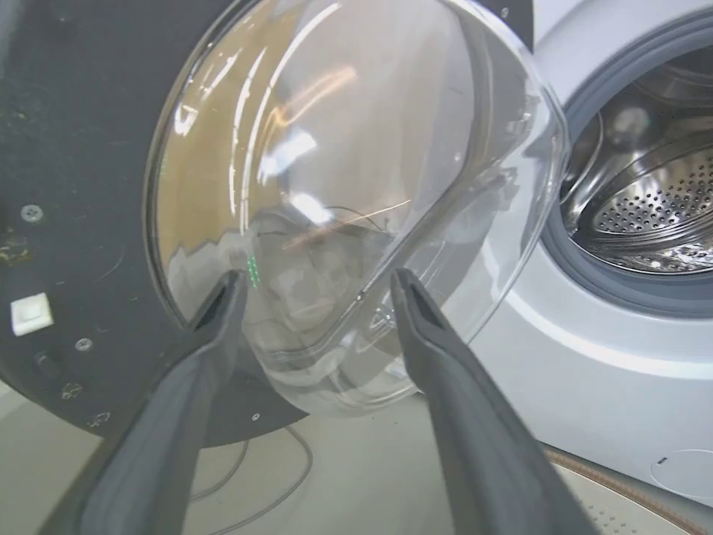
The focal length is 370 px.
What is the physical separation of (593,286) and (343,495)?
472 millimetres

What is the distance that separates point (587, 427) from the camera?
0.583 meters

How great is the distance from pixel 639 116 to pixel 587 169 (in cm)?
12.3

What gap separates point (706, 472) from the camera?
1.772 feet

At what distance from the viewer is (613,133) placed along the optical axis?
70.6cm

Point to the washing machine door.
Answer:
[40, 134]

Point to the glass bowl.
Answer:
(336, 171)

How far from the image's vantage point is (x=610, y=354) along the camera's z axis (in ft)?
1.703

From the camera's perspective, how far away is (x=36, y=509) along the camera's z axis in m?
0.478

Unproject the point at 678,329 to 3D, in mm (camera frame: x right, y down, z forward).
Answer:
(409, 79, 476)

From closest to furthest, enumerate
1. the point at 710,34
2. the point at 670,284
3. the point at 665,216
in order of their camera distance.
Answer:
1. the point at 710,34
2. the point at 670,284
3. the point at 665,216

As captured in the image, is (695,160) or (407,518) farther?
(695,160)

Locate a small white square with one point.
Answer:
(33, 313)

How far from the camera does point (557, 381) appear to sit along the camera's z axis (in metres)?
0.562

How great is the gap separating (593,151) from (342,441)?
73.1 cm

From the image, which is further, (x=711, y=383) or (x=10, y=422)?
(x=10, y=422)

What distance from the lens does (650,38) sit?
354mm

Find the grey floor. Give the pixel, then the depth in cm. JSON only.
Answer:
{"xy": [3, 490], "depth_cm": 49.4}

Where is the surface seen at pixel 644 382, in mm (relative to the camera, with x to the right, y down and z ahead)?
(391, 157, 510)

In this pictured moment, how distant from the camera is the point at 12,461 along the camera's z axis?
531 millimetres

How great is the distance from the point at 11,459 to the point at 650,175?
1.251 metres

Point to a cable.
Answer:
[309, 462]
